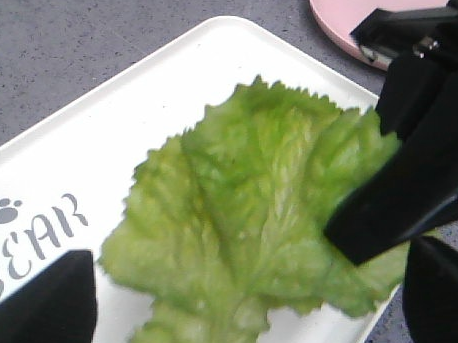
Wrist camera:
Q: I need to center on the tray near <42, 197>. Shift left or right?
A: Left
Q: How far must I push the gripper forward so the fingertips line up with the tray near <42, 197>? Use metres.
A: 0.205 m
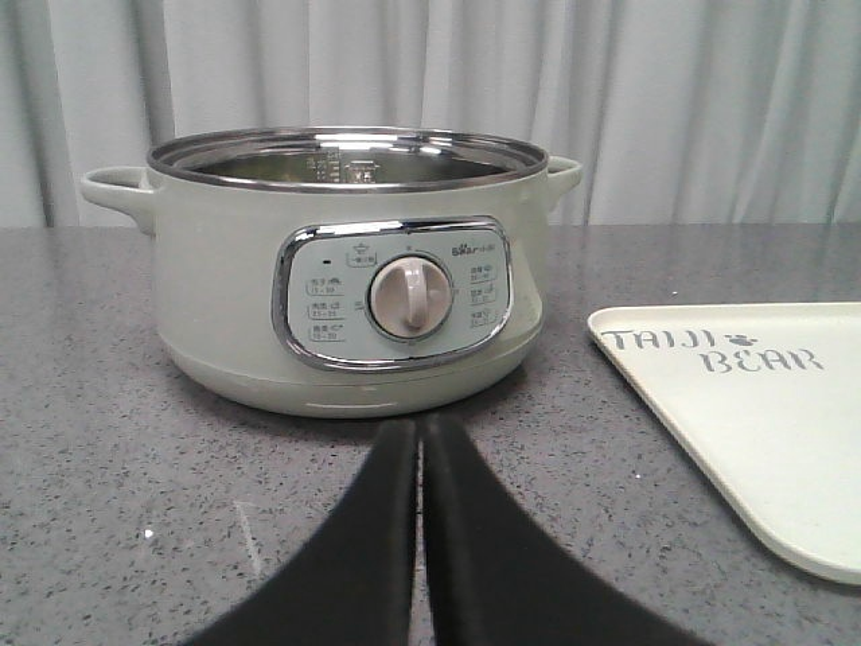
Q: I need to center on the cream-white tray. Shift left or right?
A: Right
Q: How far must I push the gripper forward so the fingertips line up with the cream-white tray? Use metres.
A: 0.254 m
